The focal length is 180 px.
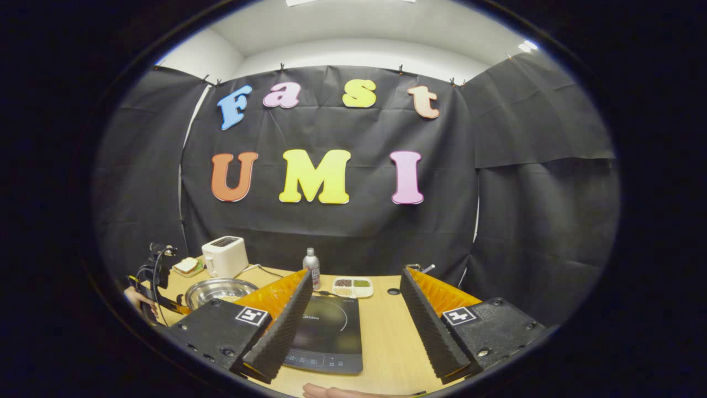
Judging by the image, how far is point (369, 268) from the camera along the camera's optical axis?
89.5cm

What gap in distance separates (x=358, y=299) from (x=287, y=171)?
2.471 ft

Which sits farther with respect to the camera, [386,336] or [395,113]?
[395,113]

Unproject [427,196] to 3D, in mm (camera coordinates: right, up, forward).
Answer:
(378, 42, 887)

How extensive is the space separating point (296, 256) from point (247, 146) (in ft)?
2.47

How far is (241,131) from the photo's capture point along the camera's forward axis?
828 millimetres

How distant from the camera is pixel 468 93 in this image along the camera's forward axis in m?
0.78

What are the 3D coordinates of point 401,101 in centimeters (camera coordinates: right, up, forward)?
(28.5, 71.1, 90.0)

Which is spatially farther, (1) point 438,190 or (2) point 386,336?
(1) point 438,190

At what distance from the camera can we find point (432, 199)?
888 mm

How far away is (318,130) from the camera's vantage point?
88.4 centimetres

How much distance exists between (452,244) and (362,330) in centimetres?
74.3

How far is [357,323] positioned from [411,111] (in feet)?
3.81

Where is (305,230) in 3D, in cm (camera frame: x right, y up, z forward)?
(-25.6, -15.7, 87.6)

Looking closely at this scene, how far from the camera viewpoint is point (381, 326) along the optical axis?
15.47 inches

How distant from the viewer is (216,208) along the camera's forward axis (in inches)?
32.17

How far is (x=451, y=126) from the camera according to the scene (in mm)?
870

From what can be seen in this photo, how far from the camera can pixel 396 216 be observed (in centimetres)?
88.7

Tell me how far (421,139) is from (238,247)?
112.1 centimetres

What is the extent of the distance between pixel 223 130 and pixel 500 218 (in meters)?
1.69
